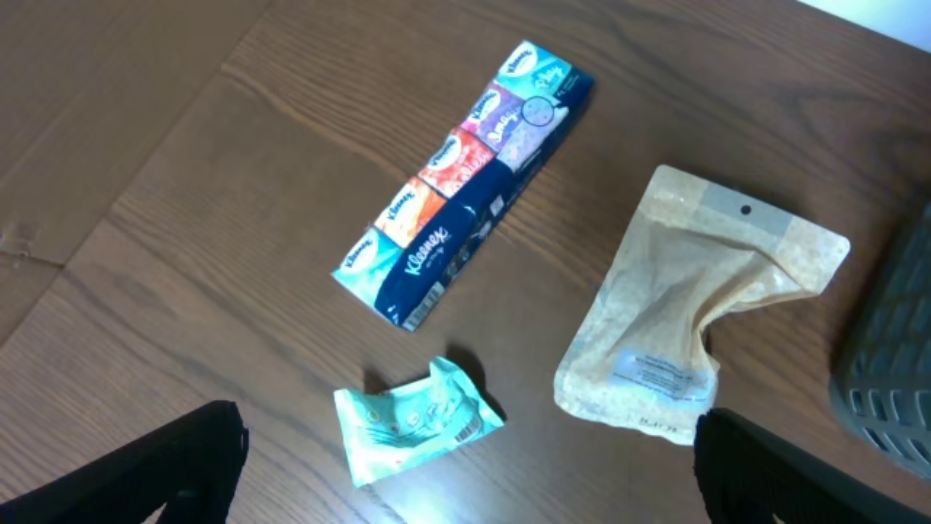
If the beige pouch and the teal packet at column 418, row 417 exchange spots in this image, where does the teal packet at column 418, row 417 sit relative to the beige pouch, left or right?
Answer: right
In image coordinates where y increases downward, which object has the bigger y value: the teal packet at column 418, row 417 or the tissue pack?
Answer: the teal packet
Would a hand coming straight in from the left edge of the frame pass the teal packet at column 418, row 417's horizontal position before reaching the beige pouch's?
Answer: yes
